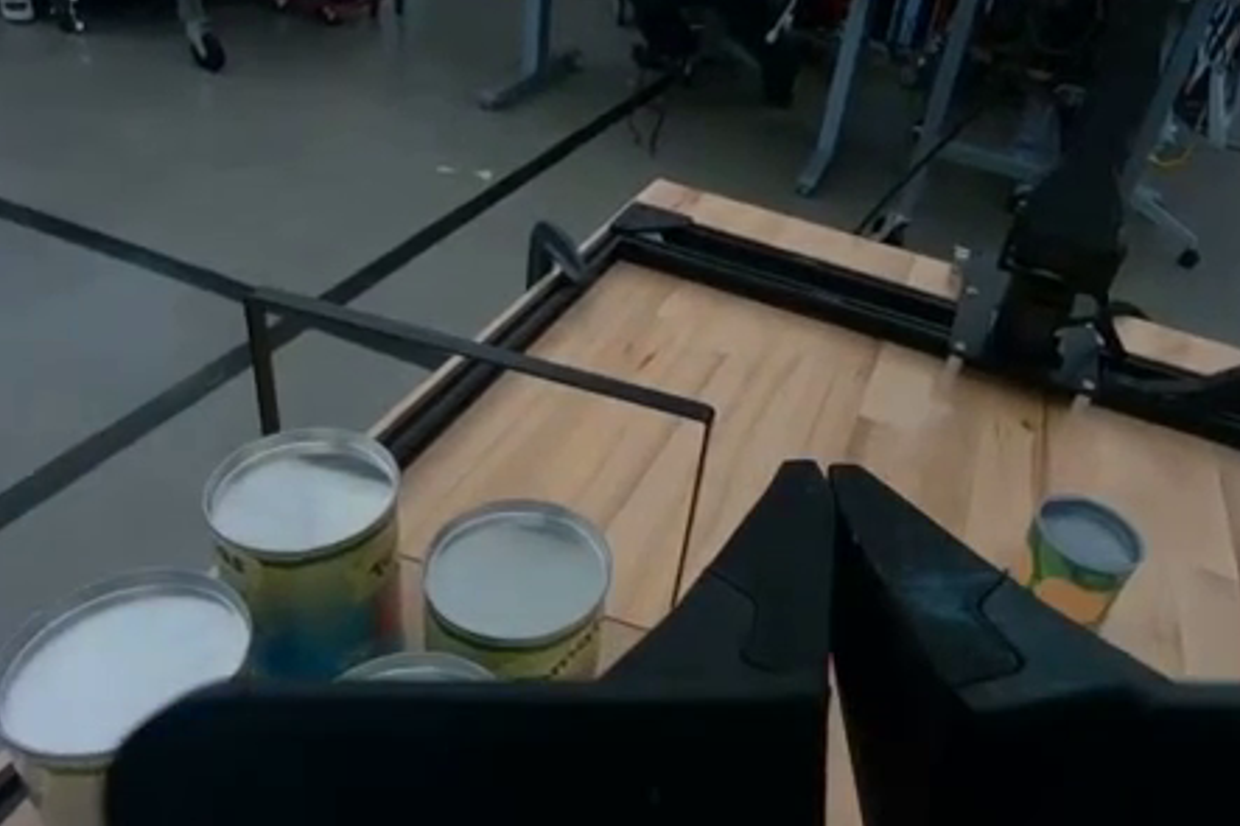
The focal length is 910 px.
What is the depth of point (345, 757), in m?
0.034
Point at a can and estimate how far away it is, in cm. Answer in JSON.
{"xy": [144, 639], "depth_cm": 28.1}
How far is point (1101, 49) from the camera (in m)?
0.639
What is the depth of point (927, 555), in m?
0.080
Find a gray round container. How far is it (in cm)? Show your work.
Location: (516, 578)
Edges: (424, 589), (606, 589)
Size in pixels = 606 - 424 = 182 px
Actual size: about 6.3 cm
Depth = focal length * actual size / size in pixels = 910 * 6.3 / 182 = 31.5 cm
